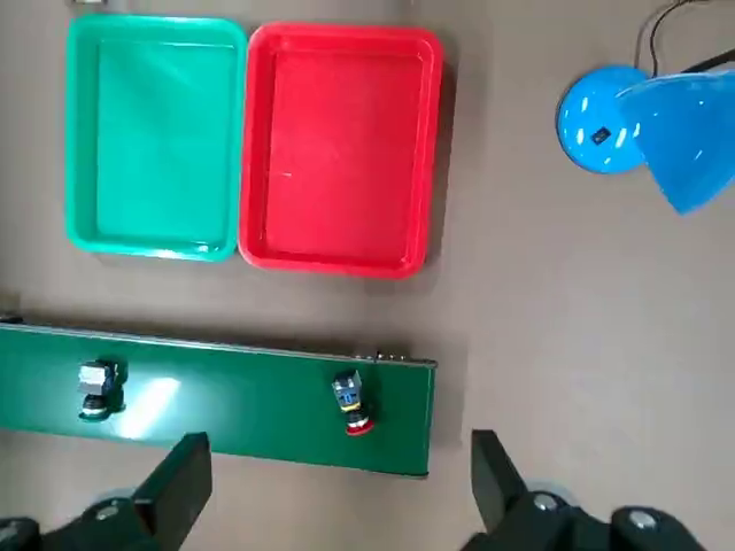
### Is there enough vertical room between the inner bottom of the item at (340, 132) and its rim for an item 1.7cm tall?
yes

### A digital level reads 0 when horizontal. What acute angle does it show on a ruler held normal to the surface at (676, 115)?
71°

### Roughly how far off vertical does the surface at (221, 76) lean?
89°

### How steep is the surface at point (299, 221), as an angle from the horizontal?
0°

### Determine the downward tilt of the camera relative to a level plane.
83°

